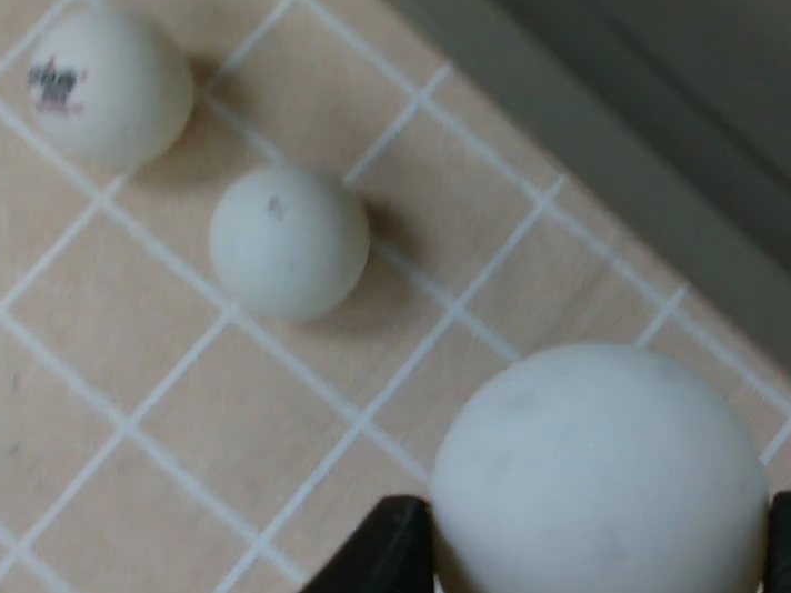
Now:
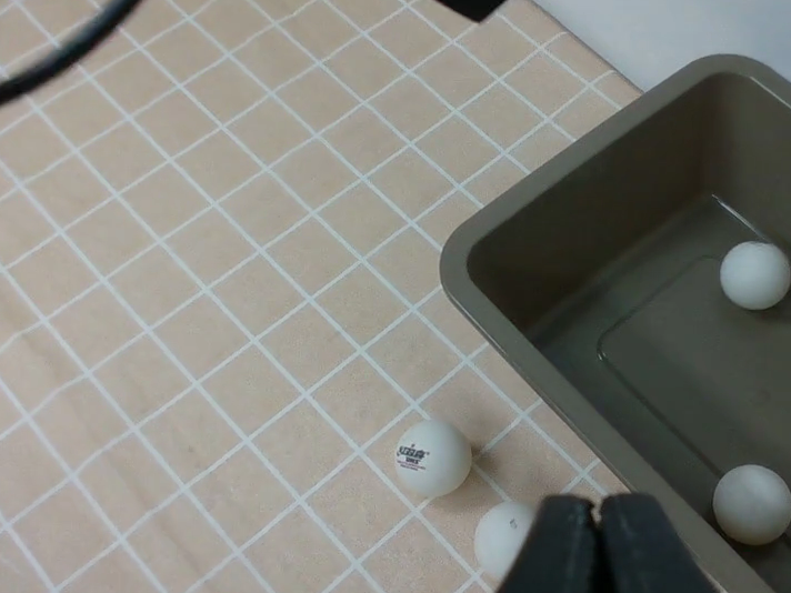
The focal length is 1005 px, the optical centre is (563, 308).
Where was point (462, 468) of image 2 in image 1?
[174, 105]
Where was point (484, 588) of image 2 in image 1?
[252, 332]
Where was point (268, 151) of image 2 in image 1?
out of view
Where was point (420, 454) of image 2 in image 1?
[68, 80]
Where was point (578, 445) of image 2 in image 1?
[399, 53]
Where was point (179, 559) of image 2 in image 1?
out of view
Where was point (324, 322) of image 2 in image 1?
out of view
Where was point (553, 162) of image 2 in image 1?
out of view
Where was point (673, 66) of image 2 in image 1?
out of view
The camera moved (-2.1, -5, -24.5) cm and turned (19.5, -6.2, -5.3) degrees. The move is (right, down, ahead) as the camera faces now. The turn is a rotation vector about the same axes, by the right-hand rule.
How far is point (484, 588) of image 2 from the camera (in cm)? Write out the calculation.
Same point in image 1: (252, 332)
Lens distortion: small
With the camera's turn undone = (252, 332) rotated by (-19.5, 6.2, 5.3) degrees = (336, 659)
Shift in x = 336 − 484 = -148 px
Pixels from centre = 336 − 563 = -227 px
Depth = (focal length × move right − pixels from centre × move ahead) ÷ shift = (1005 × (-2.1) − (-227) × (-24.5)) ÷ (-148) = (-2110.5 − 5561.5) ÷ (-148) = -7672 ÷ (-148) = 51.8 cm
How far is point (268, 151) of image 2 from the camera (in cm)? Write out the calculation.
Same point in image 1: out of view, so can't triangulate
Depth ≈ 65.4 cm
